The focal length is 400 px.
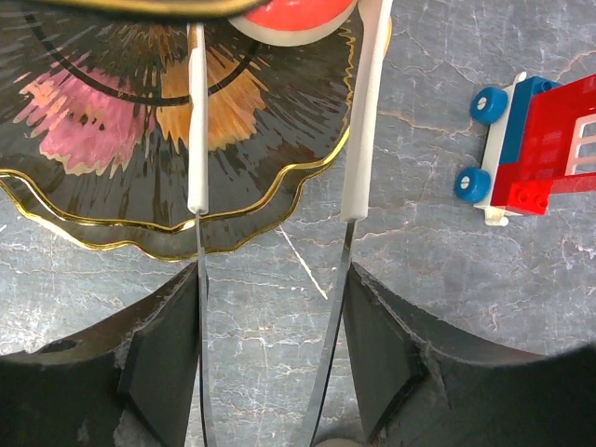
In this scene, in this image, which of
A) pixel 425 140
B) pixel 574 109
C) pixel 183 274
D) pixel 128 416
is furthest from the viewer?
pixel 425 140

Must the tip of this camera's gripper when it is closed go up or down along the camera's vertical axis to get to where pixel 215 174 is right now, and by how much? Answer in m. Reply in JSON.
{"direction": "up", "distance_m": 0.050}

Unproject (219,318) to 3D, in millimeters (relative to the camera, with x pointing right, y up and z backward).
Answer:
(-58, -70, -293)

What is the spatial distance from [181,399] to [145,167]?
0.19 meters

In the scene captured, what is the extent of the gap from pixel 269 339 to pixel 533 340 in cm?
22.9

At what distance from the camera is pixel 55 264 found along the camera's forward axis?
0.27 metres

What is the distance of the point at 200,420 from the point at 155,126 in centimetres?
21.2

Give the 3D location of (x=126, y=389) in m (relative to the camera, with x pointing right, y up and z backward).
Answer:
(-0.030, -0.029, -0.068)

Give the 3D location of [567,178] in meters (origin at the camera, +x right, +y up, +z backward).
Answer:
(0.164, 0.028, -0.252)

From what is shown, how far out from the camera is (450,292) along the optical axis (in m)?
0.33

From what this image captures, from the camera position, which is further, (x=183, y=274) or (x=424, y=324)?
(x=183, y=274)

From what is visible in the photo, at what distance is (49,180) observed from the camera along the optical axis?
239mm

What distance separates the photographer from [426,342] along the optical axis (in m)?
0.08

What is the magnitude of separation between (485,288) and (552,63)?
0.20 m

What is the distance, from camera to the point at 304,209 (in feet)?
1.00

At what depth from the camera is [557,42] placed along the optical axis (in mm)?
354

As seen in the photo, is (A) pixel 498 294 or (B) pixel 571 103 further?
(A) pixel 498 294

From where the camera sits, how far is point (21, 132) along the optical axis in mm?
233

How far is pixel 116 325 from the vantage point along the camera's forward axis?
3.41 inches

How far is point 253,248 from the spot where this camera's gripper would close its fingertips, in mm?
151

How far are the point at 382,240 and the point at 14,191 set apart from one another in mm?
253

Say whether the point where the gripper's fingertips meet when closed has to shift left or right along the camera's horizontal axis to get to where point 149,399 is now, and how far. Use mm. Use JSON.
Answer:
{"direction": "left", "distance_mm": 22}

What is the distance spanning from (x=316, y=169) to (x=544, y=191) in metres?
0.16

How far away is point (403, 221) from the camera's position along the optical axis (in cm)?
32.4

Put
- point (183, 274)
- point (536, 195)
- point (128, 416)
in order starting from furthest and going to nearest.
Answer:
point (536, 195), point (183, 274), point (128, 416)

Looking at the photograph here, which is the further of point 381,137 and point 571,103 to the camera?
point 381,137

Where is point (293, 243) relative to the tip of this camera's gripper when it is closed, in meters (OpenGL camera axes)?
(0.005, 0.002, -0.155)
